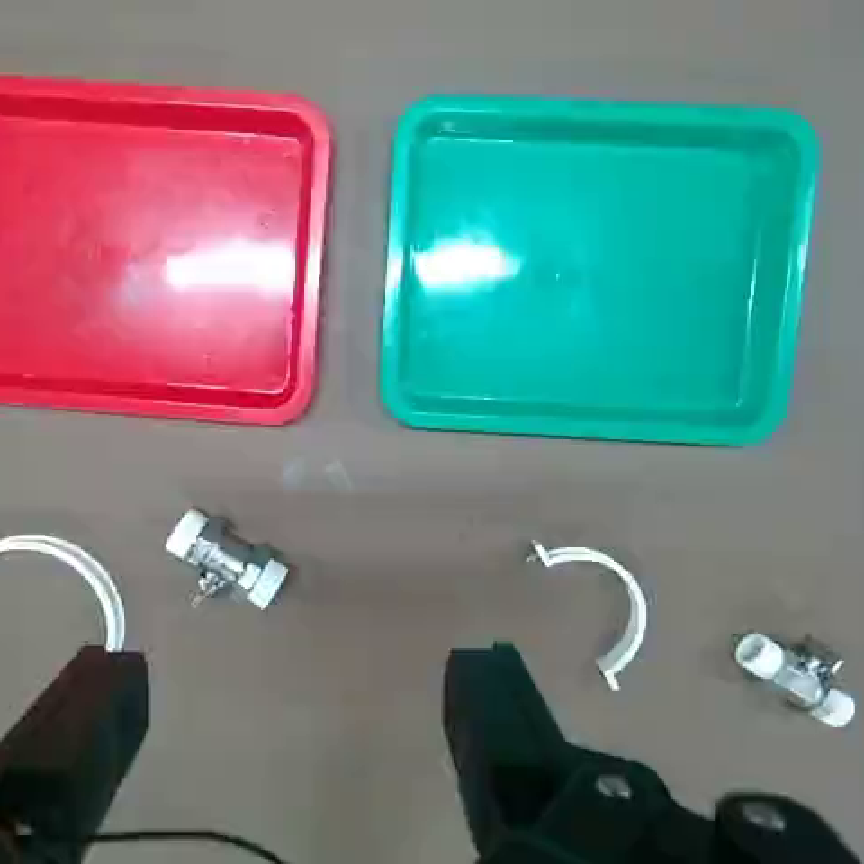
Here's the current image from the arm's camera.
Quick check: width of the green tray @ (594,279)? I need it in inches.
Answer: I'd say 13.0in.
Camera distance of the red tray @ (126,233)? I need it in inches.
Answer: That's 23.2in.
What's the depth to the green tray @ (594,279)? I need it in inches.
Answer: 22.8in, roughly.
